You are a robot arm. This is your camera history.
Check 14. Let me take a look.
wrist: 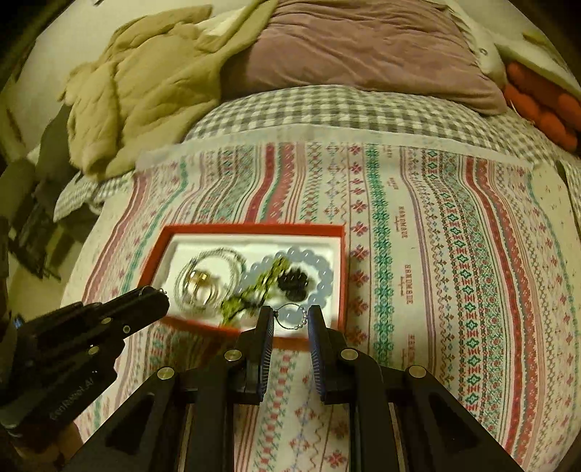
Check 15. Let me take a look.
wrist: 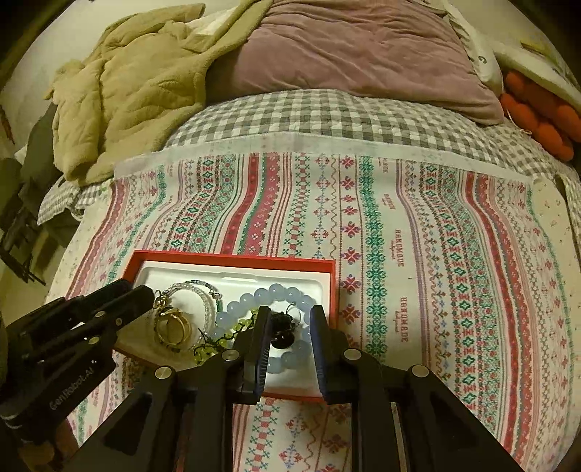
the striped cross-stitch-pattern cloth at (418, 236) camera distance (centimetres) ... 20.5
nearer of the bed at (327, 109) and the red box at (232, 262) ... red box
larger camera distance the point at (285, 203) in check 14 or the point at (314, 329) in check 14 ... point at (285, 203) in check 14
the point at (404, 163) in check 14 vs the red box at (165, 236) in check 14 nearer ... red box at (165, 236) in check 14
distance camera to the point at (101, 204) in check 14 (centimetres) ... 44.9
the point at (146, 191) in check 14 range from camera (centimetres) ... 36.7
